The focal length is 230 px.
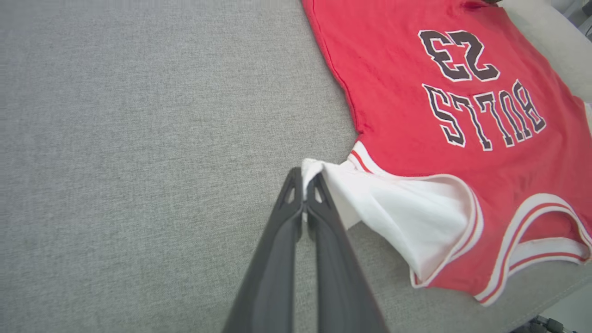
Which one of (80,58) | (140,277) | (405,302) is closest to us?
(140,277)

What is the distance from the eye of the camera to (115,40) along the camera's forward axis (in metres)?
0.192

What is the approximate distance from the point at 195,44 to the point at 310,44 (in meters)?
0.108

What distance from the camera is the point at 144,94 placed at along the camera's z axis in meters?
0.175

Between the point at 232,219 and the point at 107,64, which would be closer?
the point at 232,219

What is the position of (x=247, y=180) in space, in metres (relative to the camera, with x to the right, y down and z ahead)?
(-0.035, 0.016, 0.163)

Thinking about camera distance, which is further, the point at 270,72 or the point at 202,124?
the point at 270,72

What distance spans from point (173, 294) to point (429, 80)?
28.3cm

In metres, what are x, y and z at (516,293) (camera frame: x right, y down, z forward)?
(0.186, 0.114, 0.178)

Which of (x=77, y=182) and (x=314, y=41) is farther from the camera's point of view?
(x=314, y=41)

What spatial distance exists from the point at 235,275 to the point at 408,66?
245mm

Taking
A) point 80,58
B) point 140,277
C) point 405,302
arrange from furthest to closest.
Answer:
point 80,58, point 405,302, point 140,277

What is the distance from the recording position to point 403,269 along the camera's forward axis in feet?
0.544

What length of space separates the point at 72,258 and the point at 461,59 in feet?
1.270

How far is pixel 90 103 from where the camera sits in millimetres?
165

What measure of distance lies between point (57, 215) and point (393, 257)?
0.229 meters

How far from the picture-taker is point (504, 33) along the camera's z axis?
0.294 m

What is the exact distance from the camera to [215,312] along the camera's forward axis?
13.6 cm

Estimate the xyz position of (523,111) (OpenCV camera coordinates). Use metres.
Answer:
(0.252, -0.052, 0.239)

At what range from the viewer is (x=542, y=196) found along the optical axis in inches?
7.79

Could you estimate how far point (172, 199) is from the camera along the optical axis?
0.150 meters

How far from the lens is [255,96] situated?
19.0 cm

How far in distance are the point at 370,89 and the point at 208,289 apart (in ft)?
0.664
